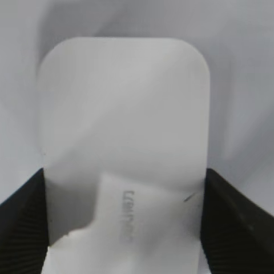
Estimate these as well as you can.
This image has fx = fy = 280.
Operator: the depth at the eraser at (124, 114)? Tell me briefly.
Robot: Approximately 9.8 centimeters.
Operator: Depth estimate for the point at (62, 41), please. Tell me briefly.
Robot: Somewhere near 11.5 centimeters.
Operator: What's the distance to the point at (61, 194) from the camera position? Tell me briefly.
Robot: Around 10.4 centimeters.
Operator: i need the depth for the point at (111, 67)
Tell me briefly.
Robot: It's roughly 9.5 centimeters from the lens.
